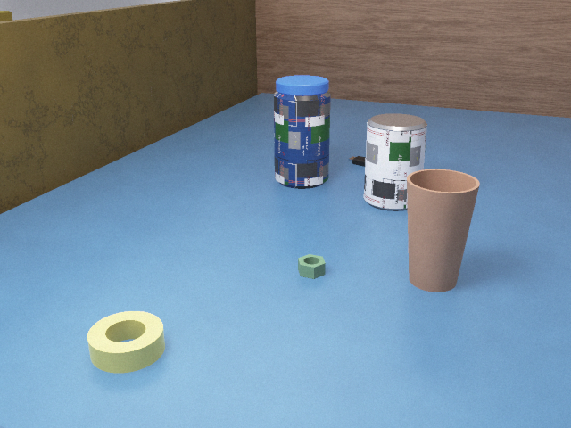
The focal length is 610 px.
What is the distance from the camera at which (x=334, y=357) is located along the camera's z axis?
49.2 centimetres

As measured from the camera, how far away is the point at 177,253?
2.180 ft

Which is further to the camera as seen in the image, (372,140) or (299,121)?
(299,121)

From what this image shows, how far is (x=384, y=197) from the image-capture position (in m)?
0.765

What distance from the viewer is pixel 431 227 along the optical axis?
55.6 cm

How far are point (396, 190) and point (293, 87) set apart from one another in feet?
0.622

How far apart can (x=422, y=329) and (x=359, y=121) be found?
2.367 ft

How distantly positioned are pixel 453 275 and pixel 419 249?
44mm

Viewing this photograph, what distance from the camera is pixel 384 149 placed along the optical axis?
742 millimetres

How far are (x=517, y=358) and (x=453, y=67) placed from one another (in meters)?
0.895

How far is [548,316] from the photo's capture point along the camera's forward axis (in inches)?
21.51

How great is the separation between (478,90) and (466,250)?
2.263 feet

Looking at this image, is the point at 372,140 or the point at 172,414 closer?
the point at 172,414

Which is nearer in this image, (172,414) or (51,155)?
(172,414)

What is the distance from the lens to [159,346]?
0.488 metres

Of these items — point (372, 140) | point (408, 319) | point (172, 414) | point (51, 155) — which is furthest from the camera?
point (51, 155)

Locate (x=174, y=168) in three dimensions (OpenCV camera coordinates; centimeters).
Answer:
(-17.0, -6.9, 93.0)

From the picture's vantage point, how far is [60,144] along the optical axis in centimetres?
87.1

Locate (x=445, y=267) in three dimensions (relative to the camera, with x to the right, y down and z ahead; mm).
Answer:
(151, 51, 573)

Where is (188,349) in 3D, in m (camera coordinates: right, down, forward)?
(-0.080, 0.112, 0.501)

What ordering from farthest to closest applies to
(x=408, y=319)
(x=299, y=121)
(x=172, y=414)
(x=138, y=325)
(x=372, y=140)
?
1. (x=299, y=121)
2. (x=372, y=140)
3. (x=408, y=319)
4. (x=138, y=325)
5. (x=172, y=414)

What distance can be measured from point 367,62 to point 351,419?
1027mm

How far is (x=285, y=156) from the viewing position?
0.831 m
